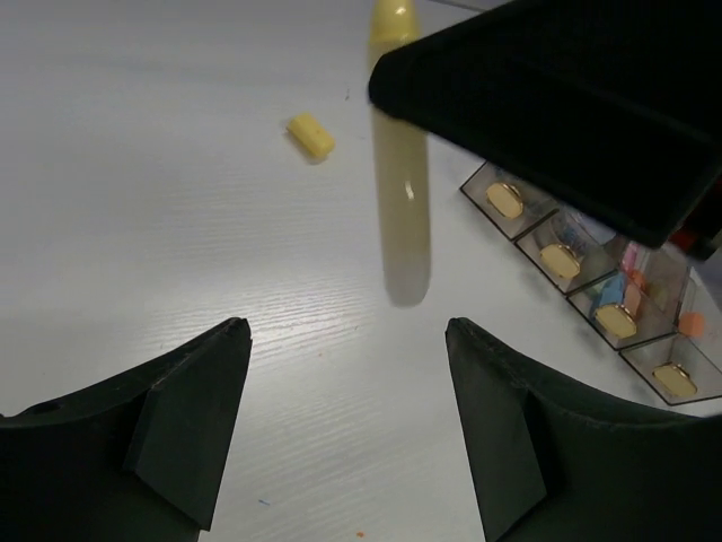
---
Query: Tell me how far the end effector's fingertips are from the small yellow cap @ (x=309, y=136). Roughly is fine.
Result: Approx. 27 centimetres.
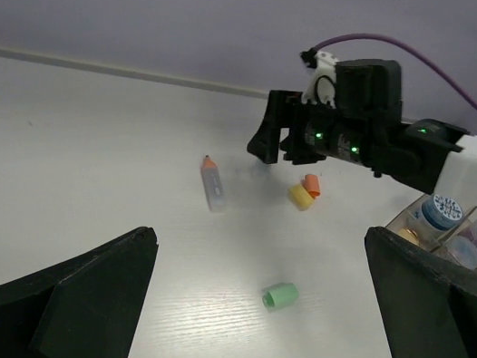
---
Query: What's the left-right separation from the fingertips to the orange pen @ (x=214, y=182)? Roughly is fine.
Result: 8 centimetres to the left.
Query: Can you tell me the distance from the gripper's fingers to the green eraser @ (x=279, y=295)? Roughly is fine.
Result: Approx. 33 centimetres.
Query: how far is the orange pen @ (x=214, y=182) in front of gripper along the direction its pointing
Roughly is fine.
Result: Approx. 27 centimetres.
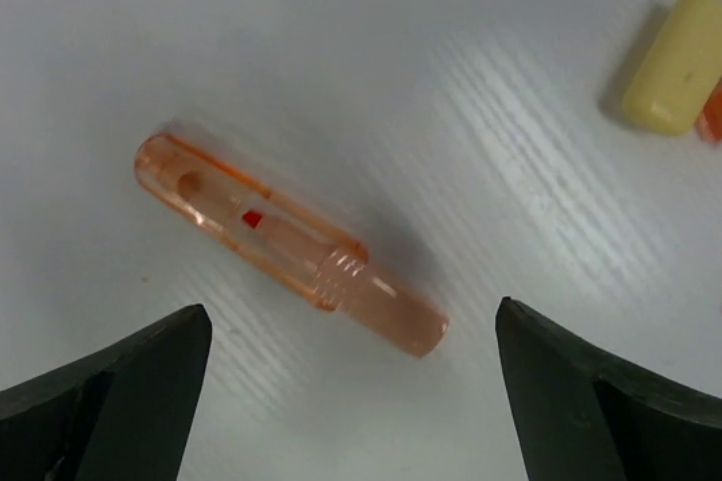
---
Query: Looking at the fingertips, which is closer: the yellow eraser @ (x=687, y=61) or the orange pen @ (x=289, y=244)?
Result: The orange pen.
